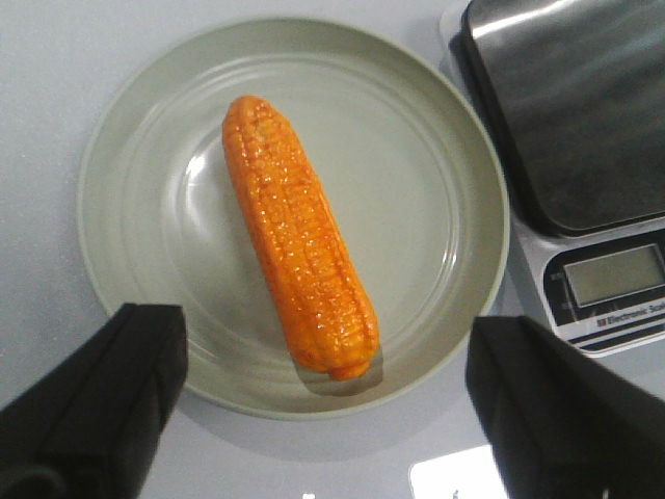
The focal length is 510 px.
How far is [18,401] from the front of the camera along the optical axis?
0.256ft

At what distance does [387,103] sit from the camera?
0.281 meters

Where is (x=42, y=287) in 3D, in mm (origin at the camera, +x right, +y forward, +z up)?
(-133, 235, -28)

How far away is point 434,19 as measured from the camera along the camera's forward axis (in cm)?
31.6

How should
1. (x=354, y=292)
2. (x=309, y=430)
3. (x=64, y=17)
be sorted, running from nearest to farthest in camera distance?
1. (x=354, y=292)
2. (x=309, y=430)
3. (x=64, y=17)

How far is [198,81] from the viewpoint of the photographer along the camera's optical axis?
262mm

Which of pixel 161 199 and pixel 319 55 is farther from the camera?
pixel 319 55

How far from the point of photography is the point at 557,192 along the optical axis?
0.814 feet

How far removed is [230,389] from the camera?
21.1 centimetres

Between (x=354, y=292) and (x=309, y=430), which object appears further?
(x=309, y=430)

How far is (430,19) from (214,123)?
151 mm

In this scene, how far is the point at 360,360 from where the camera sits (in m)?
0.208

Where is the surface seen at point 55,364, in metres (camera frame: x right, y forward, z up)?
(-0.123, 0.227, -0.061)

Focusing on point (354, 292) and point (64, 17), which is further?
point (64, 17)

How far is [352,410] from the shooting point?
21.1cm

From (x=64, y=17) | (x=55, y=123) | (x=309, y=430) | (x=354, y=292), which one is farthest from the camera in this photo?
(x=64, y=17)

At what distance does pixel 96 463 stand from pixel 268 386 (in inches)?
6.12

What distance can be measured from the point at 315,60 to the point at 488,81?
0.093 metres

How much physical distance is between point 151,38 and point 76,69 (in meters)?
0.042

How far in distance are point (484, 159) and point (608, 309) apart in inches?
3.69

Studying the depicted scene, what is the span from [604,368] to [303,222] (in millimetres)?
148

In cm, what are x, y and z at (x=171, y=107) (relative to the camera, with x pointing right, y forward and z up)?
(-8.1, 25.6, 5.9)

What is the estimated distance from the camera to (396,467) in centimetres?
23.7
